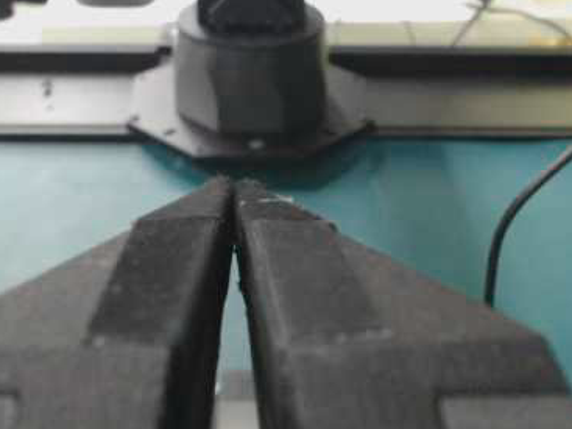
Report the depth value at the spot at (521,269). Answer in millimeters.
~618 millimeters
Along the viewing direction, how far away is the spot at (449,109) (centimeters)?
~79.4 centimeters
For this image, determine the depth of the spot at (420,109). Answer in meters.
~0.791 meters
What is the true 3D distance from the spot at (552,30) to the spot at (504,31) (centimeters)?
~5.8 centimeters
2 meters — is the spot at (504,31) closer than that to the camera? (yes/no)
Yes
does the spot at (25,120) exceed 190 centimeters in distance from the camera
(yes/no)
No
